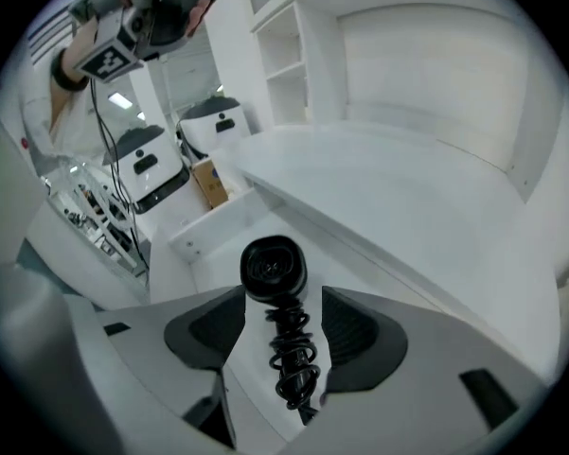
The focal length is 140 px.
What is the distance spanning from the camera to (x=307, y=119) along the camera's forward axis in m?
0.708

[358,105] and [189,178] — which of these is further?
[189,178]

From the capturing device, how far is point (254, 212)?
0.341m

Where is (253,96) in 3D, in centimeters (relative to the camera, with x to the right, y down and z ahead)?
(-28.1, -116.3, 97.7)

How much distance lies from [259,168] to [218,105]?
1.101m

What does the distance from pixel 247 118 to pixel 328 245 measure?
5.191ft

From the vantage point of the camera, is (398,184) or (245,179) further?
(245,179)

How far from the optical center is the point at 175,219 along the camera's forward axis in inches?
34.47

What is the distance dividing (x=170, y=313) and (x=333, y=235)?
27.2 centimetres

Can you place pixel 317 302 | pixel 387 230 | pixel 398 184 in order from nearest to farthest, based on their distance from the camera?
pixel 387 230, pixel 398 184, pixel 317 302

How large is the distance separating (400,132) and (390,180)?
0.388 metres

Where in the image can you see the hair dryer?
(273,268)

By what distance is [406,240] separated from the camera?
0.347ft

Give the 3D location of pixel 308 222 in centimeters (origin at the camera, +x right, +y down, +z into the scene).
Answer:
(5.3, -1.0, 31.6)

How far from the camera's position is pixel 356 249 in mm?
240

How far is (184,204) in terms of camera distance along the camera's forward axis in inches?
35.45

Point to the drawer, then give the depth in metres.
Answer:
(200,229), 0.269 metres

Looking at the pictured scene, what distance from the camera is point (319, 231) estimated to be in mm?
294

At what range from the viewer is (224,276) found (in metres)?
0.256
